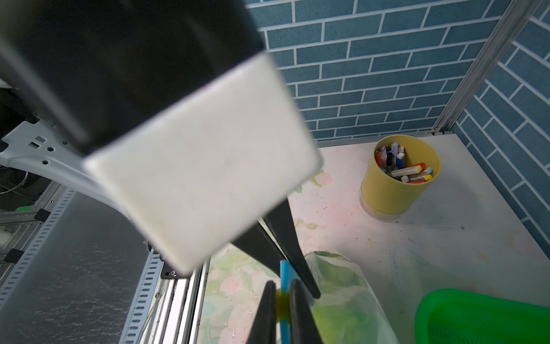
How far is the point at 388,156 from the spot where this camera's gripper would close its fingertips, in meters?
0.401

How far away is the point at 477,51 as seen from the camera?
0.458 metres

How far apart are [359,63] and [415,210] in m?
0.362

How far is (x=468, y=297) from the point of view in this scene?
291mm

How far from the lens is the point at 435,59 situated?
47.1cm

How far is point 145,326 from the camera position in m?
0.402

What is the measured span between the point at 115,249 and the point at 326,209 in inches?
21.91

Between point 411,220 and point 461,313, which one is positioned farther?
point 411,220

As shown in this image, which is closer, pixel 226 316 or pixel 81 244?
pixel 226 316

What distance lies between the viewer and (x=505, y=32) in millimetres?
411

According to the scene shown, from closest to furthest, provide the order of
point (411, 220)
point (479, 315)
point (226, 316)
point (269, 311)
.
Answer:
1. point (269, 311)
2. point (479, 315)
3. point (226, 316)
4. point (411, 220)

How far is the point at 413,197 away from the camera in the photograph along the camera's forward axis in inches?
14.49

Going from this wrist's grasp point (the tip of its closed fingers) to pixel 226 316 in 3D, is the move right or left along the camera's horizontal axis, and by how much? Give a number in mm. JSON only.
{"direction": "left", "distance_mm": 105}

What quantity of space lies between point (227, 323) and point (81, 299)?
0.362m

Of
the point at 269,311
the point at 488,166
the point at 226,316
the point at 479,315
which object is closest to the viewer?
the point at 269,311

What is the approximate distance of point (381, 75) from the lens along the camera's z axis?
1.636ft

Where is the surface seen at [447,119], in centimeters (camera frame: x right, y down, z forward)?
(51.0, -16.4, 58.2)

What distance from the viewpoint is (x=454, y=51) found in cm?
45.6

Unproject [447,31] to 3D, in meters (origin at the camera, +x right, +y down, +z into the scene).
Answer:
(0.373, -0.301, 0.425)

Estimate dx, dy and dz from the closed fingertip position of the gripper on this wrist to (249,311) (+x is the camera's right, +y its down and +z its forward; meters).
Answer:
(-0.057, 0.201, 0.298)

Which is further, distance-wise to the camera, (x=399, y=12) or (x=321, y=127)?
(x=321, y=127)

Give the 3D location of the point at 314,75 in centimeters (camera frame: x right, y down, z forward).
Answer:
(9.5, -24.5, 49.6)

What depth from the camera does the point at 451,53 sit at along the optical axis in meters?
0.461

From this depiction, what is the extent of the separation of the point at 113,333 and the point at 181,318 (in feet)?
0.489

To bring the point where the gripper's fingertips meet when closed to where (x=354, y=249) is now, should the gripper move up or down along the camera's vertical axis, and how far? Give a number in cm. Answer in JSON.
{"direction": "down", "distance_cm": 9.8}

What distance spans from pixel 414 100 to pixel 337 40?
0.298 meters

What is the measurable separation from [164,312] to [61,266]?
1.080 feet
